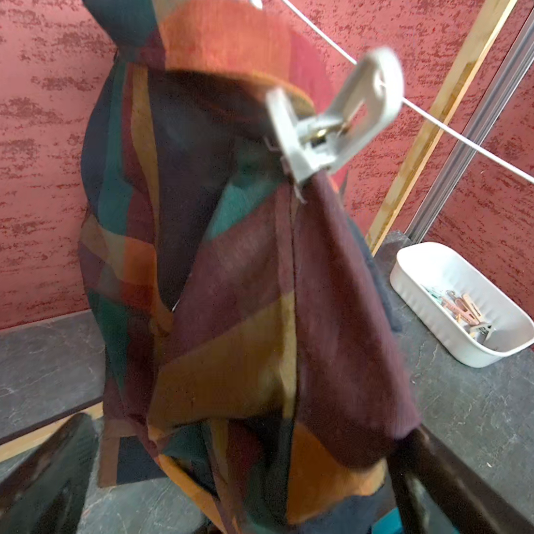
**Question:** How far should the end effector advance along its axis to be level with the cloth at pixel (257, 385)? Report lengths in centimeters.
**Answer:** Approximately 2.0 centimeters.

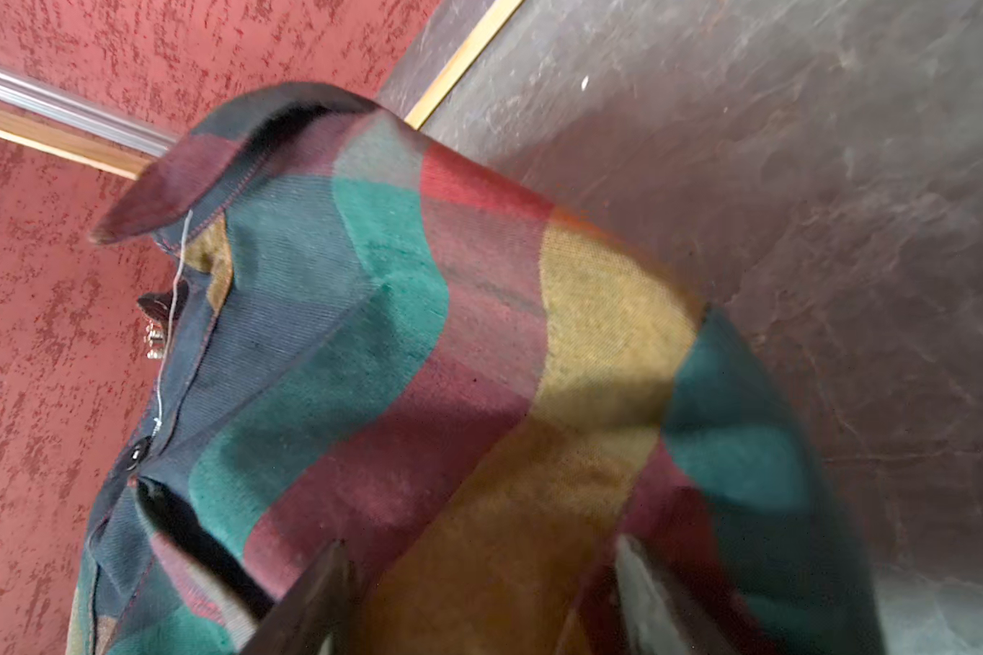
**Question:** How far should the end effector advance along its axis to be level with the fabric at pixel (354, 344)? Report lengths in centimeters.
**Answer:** Approximately 6.3 centimeters.

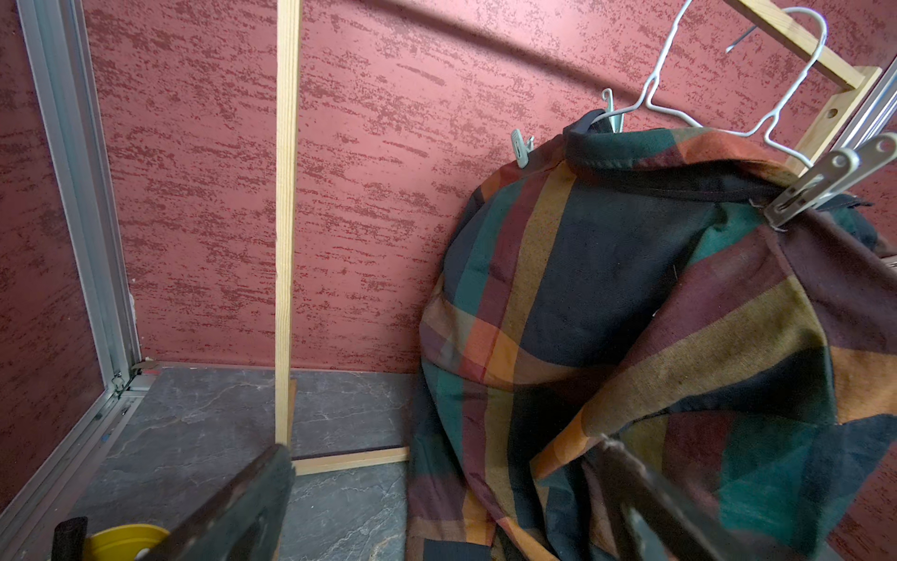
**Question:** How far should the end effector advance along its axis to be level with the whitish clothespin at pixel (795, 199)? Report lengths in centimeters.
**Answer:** Approximately 9.9 centimeters.

